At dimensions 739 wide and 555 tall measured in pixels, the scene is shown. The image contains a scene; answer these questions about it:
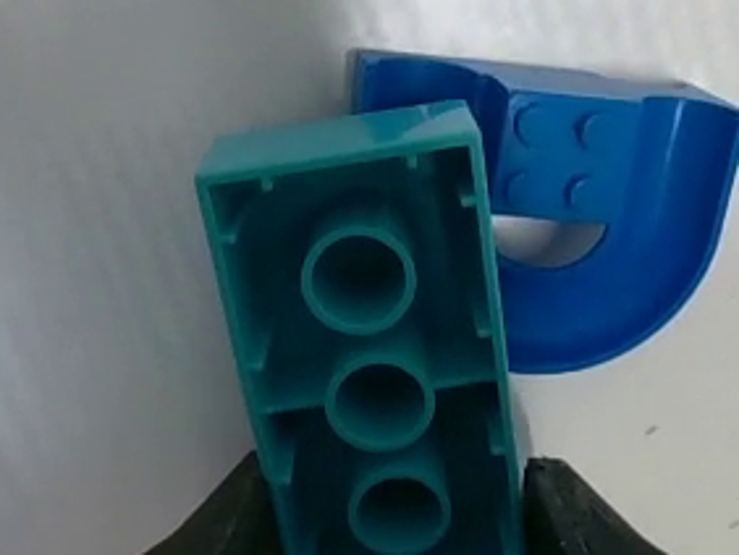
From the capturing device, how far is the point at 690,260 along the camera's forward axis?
0.460 feet

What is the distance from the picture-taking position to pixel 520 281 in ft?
0.464

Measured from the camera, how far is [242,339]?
0.374ft

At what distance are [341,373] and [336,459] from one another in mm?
18

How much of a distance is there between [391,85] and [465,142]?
0.027 m

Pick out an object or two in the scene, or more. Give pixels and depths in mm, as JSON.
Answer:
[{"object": "teal lego brick", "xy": [365, 370], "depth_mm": 124}, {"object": "blue curved lego", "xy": [614, 229], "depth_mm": 139}]

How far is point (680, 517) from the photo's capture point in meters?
0.162

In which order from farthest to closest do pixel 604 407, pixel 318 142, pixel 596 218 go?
1. pixel 604 407
2. pixel 596 218
3. pixel 318 142

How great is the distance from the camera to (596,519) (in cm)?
11.7

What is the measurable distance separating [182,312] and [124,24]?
38 millimetres

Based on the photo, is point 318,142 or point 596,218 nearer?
point 318,142

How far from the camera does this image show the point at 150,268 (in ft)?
0.464

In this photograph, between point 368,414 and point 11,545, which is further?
point 11,545

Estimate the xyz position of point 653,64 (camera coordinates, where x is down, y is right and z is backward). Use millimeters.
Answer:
(-30, 40, -144)

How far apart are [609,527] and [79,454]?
7.5 centimetres

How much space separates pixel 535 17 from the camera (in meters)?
0.140

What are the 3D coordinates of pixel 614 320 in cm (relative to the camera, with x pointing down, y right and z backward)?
(0.6, 3.4, -14.3)

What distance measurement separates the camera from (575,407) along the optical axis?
15.5 centimetres
